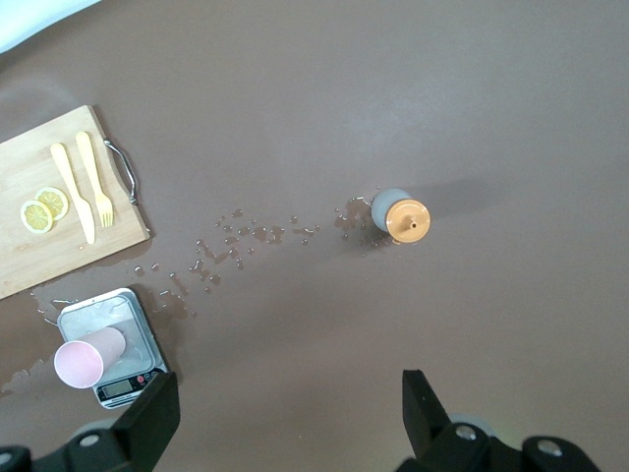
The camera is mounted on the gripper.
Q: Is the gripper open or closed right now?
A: The gripper is open, with a wide gap between its two black fingers.
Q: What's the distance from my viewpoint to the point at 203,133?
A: From the lens, the point at 203,133 is about 62.4cm away.
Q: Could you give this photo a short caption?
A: Spilled liquid on a brown tabletop
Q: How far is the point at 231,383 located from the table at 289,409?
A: The distance of the point at 231,383 from the table at 289,409 is about 11.5cm.
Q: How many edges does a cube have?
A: A cube has 12 edges.
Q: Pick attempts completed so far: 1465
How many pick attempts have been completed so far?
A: So far, 1465 pick attempts have been completed.
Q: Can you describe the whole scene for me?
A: A brown surface is seen from above, with a wooden board on the left holding a wooden knife, a wooden fork and two lemon slices. Below the board, a pink cup lies on its side on a digital scale, and a small container with an orange-yellow lid stands to the right. Puddles and drops of clear liquid are scattered across the surface, and two black gripper fingers show at the bottom.
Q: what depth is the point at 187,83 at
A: The estimated depth of the point at 187,83 from the camera is 61.4cm.
